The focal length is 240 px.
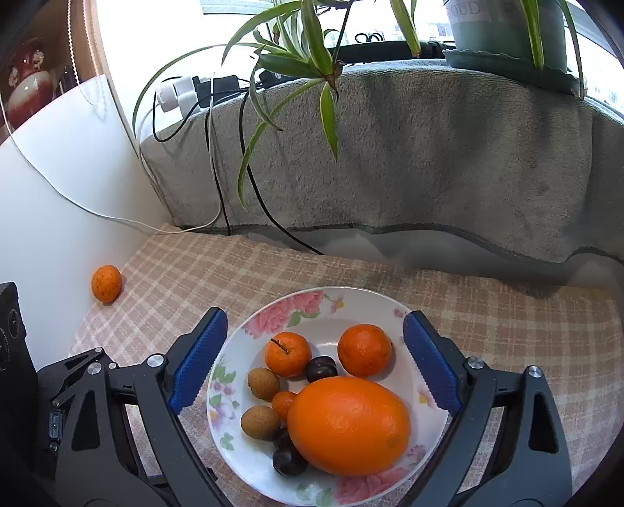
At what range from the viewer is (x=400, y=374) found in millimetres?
151

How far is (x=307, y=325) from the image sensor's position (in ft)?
0.658

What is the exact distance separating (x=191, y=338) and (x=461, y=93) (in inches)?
8.84

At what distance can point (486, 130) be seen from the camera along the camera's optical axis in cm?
13.2

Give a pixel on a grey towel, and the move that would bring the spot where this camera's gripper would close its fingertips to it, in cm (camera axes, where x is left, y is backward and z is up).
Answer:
(410, 164), offset (-8.3, -6.0, 10.8)

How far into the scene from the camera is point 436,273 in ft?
0.748

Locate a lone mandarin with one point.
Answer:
[106,284]

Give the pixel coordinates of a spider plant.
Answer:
(312, 59)

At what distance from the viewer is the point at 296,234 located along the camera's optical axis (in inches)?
12.38

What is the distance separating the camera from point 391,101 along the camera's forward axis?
15.8cm

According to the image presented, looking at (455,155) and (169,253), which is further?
(169,253)

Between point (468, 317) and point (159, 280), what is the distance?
1.372 feet

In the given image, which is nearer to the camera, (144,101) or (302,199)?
(302,199)

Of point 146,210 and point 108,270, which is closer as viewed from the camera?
point 108,270

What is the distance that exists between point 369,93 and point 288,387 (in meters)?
0.248

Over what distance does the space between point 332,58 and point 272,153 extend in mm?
176

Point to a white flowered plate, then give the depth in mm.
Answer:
(351, 304), 196 mm

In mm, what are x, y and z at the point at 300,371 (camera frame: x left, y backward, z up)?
(10, -166, -96)

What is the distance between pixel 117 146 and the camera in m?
0.333

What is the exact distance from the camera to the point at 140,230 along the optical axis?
41.9 centimetres

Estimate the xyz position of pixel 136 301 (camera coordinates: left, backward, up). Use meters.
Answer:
(0.285, -0.302, -0.090)
